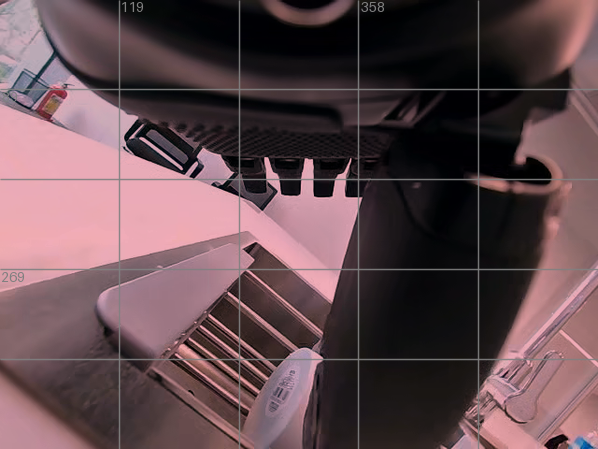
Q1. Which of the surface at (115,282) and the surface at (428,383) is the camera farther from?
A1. surface at (115,282)

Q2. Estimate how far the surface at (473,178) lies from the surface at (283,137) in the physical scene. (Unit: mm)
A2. 49

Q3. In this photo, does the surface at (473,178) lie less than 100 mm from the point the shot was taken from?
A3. Yes

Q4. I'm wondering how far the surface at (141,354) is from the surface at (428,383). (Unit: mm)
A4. 84

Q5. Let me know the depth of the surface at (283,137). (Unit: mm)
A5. 75

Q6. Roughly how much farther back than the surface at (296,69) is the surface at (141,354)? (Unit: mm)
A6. 46

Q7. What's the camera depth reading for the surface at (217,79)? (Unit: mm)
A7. 45

